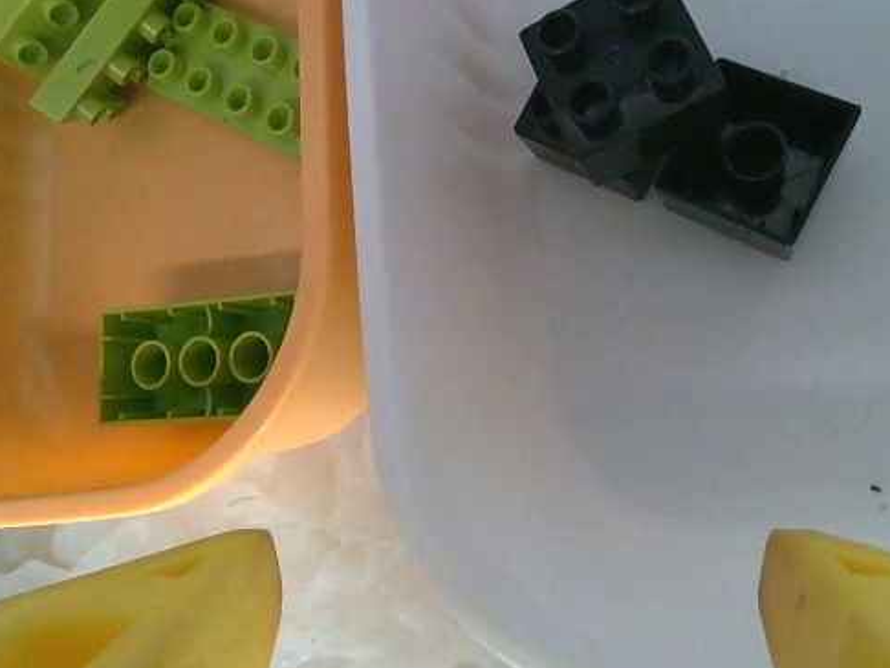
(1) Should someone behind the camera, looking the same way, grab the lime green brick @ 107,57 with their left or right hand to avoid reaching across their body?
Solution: Left.
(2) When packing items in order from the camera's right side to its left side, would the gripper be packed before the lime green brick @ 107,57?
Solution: Yes.
